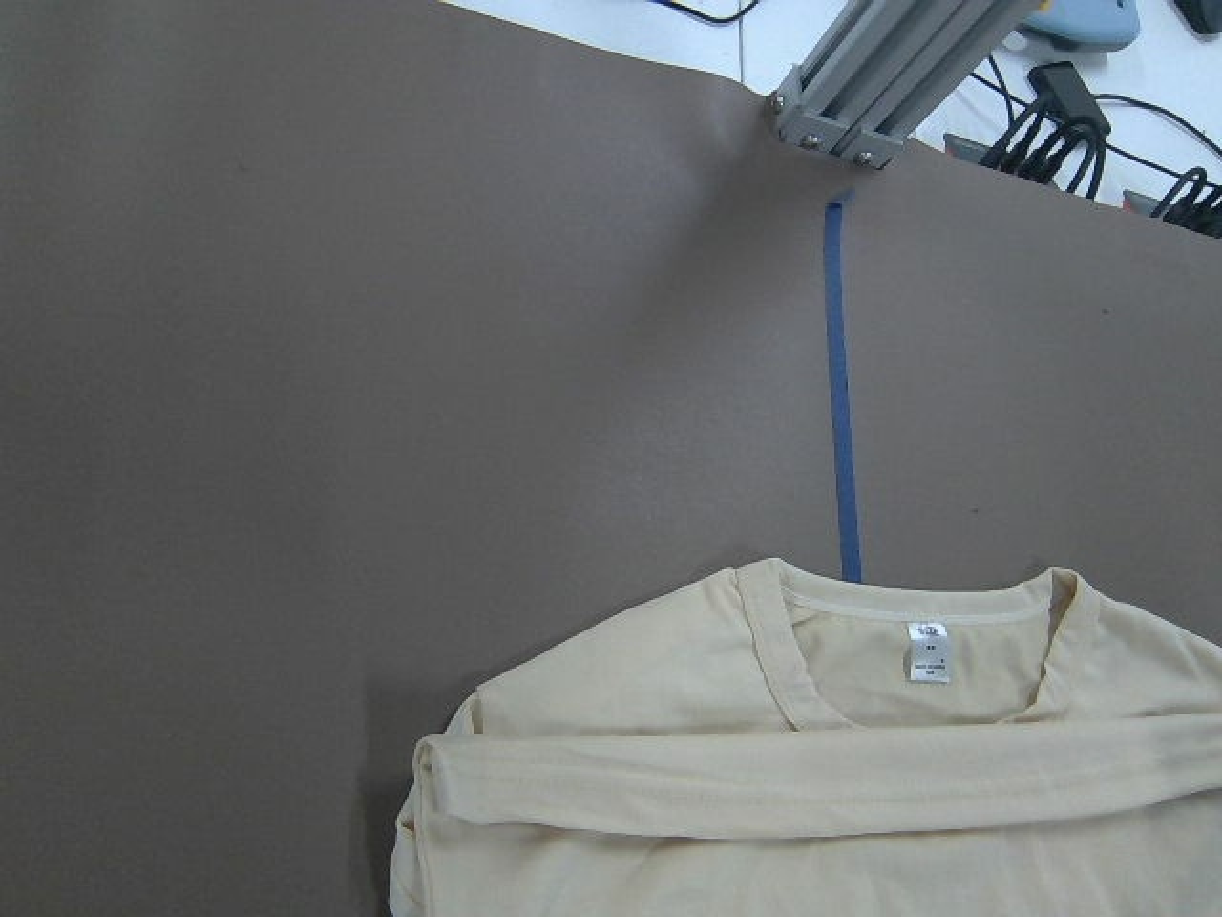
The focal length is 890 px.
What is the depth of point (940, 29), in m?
0.393
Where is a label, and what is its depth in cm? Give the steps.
Position in the image: (927, 635)
Edges: (928, 621), (928, 681)
Apparent size = 681 − 621 = 60 px
Actual size ≈ 2.6 cm
Distance = focal length × actual size / apparent size = 890 × 2.6 / 60 = 38.6 cm
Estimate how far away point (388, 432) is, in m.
0.345
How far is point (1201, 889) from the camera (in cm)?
40.4
